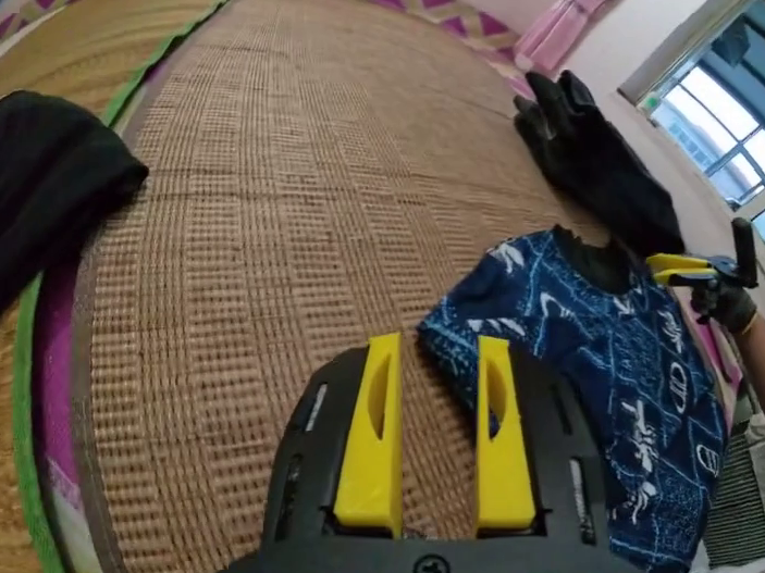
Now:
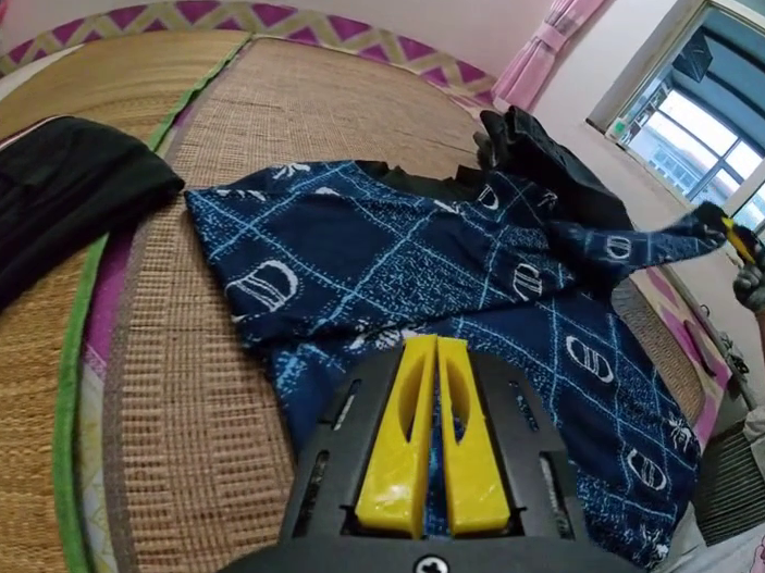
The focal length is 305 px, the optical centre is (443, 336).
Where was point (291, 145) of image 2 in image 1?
[299, 101]
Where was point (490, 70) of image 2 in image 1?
[514, 25]
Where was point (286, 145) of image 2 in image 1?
[293, 101]
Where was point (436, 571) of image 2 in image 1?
on the gripper
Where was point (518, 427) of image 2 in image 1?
on the gripper
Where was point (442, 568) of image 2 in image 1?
on the gripper
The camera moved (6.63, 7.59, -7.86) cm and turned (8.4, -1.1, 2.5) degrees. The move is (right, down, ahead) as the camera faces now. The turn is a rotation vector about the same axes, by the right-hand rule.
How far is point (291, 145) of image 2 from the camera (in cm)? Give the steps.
Same point in image 1: (299, 101)
Lens distortion: too large to triangulate
Depth ≈ 38.5 cm
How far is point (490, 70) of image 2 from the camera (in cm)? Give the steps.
Same point in image 1: (514, 25)
Lens distortion: too large to triangulate
Depth ≈ 156.0 cm
